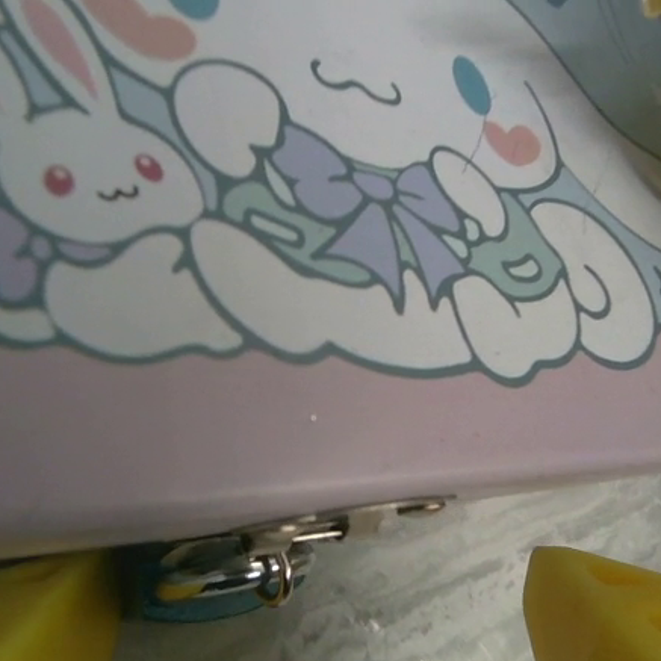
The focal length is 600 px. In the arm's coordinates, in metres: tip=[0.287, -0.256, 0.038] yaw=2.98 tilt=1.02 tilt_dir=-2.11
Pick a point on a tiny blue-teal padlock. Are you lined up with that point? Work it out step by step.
Tiny blue-teal padlock: at (200, 583)
Spot straight below the gripper: (266, 585)
Error right in the picture: about -0.016 m
Error up in the picture: about -0.002 m
Picture right, in the arm's axes = (cos(yaw), sin(yaw)) = (cos(2.98), sin(2.98)) = (-0.987, 0.161)
Picture up, in the arm's axes = (-sin(yaw), cos(yaw)) = (-0.161, -0.987)
Move = error right * picture right + error up * picture up = -0.016 * (-0.987, 0.161) + (-0.002) * (-0.161, -0.987) = (0.016, -0.001) m
Target = tip + move = (0.287, -0.256) + (0.016, -0.001) = (0.303, -0.257) m
Distance to move = sqrt(0.016^2 + (-0.001)^2) = 0.016 m
Lined up (within 0.02 m)? 0.016 < 0.02, so yes
